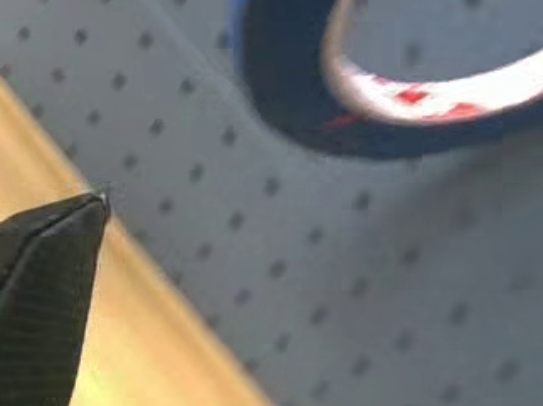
Find the depth of the point at (138, 34). [cm]
Answer: ~23.8 cm
farther from camera: the point at (466, 247) or the point at (493, 103)?
Answer: The point at (466, 247)
Find the distance between the point at (466, 247) and the point at (493, 103). [cm]
Answer: ~5.9 cm
Checking: how far is the point at (108, 124) from my camera right now? [cm]
Answer: ~26.2 cm
How far apart are the point at (138, 34) and the point at (397, 20) in real space, point to point? [cm]
Answer: ~9.9 cm
